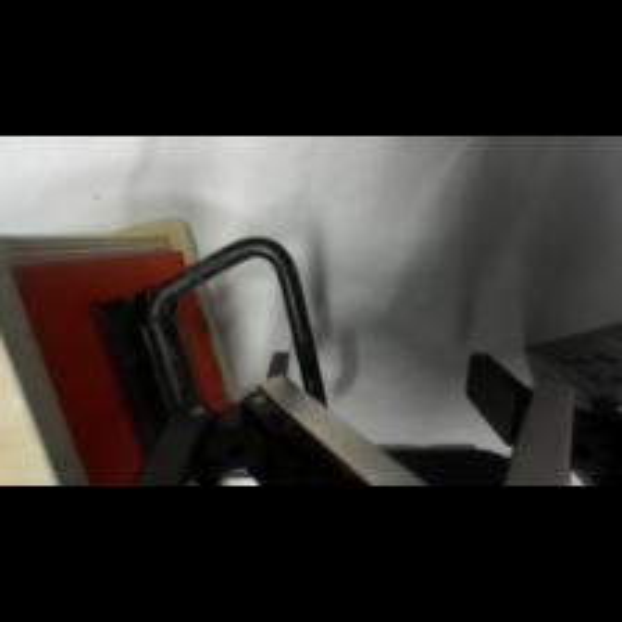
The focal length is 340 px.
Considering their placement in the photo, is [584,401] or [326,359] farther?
[326,359]

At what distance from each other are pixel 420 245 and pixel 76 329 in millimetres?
143

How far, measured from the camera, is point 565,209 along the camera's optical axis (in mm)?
149

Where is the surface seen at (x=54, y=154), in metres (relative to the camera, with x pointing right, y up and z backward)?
(-0.140, 0.088, -0.182)

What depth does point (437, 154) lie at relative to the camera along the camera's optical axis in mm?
153

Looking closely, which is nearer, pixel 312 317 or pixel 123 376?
pixel 123 376

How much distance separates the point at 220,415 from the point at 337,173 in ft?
0.396

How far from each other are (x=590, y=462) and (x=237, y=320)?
0.153m

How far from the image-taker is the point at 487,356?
0.446 ft

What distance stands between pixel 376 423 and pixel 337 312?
0.064m

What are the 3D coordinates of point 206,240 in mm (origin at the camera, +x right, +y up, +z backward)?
(-55, 40, -177)

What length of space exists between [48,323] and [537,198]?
0.193 meters

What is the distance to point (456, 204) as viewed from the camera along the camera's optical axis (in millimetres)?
155

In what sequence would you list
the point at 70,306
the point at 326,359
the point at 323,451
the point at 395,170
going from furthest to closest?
the point at 326,359
the point at 395,170
the point at 70,306
the point at 323,451

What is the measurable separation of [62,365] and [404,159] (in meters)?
0.156

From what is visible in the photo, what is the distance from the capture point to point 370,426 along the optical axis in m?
0.181

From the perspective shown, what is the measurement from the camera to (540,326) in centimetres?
15.9

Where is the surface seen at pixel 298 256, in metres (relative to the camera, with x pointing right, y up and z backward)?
(-0.007, 0.030, -0.171)

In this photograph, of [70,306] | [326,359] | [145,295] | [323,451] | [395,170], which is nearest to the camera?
[323,451]

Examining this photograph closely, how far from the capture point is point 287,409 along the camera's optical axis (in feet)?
0.312

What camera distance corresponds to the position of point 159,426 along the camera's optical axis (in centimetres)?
13.0

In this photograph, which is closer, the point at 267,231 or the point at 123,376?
the point at 123,376

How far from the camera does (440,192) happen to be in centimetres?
15.6
